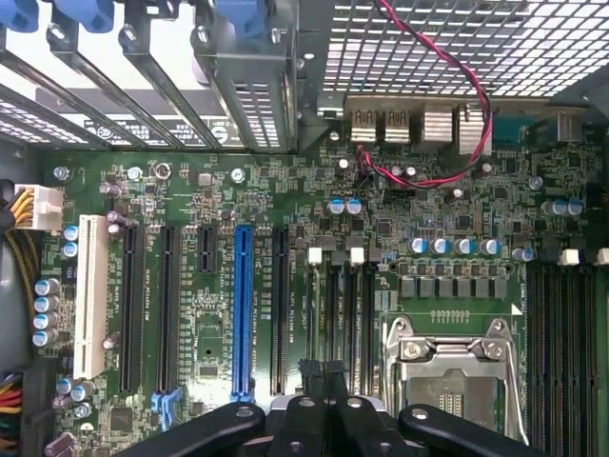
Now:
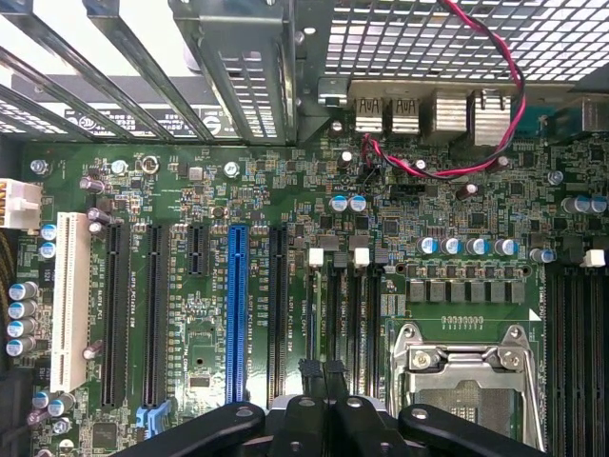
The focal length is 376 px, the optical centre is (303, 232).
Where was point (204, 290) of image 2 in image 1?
[212, 286]
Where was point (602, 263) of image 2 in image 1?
[577, 261]
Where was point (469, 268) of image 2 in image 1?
[456, 266]
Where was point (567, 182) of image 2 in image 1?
[547, 187]
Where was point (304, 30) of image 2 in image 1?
[304, 56]
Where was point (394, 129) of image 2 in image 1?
[387, 138]
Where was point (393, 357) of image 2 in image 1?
[386, 348]
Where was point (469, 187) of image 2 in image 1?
[456, 191]
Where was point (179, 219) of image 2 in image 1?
[189, 221]
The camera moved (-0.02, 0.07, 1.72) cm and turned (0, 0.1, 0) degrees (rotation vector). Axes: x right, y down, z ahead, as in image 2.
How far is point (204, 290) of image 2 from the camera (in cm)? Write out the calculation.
Same point in image 1: (212, 286)
Lens distortion: small
Without the rotation = (212, 286) rotated by (0, -0.1, 0) degrees = (211, 286)
Shift in x = 211 - 204 = 7 px, too small to triangulate
Depth by eye ≈ 19.2 cm
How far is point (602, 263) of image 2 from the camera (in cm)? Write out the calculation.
Same point in image 1: (577, 261)
Lens distortion: small
Without the rotation = (577, 261) rotated by (0, -0.1, 0) degrees = (576, 261)
Shift in x = 576 - 602 = -26 px
Pixels from centre = 576 - 303 = 273 px
Depth = (focal length · move right - pixels from centre · move ahead) / shift = (376 · (-0.02) - 273 · 1.72) / (-26) = (-7.52 - 469.56) / (-26) = -477.08 / (-26) = 18.3 cm
